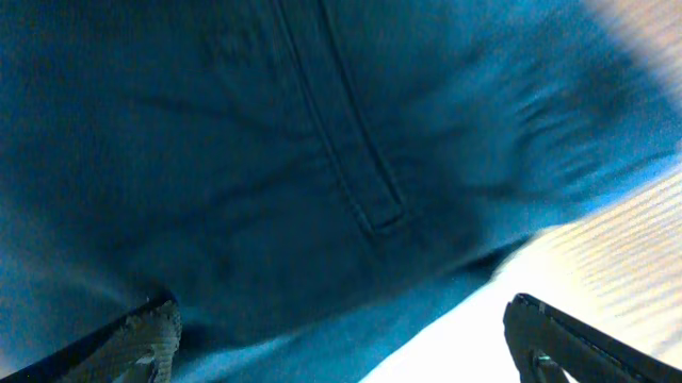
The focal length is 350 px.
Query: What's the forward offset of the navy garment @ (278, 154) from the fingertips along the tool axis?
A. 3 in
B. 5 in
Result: A.
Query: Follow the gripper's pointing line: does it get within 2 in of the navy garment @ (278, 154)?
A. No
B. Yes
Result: B.
